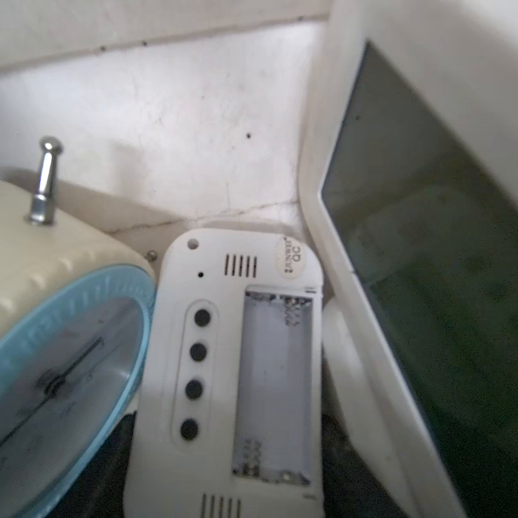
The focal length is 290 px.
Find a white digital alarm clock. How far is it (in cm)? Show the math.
Pixel: (233, 358)
Edges: (143, 373), (321, 373)
Size in the image = 321 - 143 = 178 px
Physical size: about 5.3 cm
Depth = focal length * physical size / size in the image = 290 * 5.3 / 178 = 8.6 cm
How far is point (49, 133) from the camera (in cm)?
7.7
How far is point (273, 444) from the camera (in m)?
0.085
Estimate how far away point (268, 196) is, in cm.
11.0
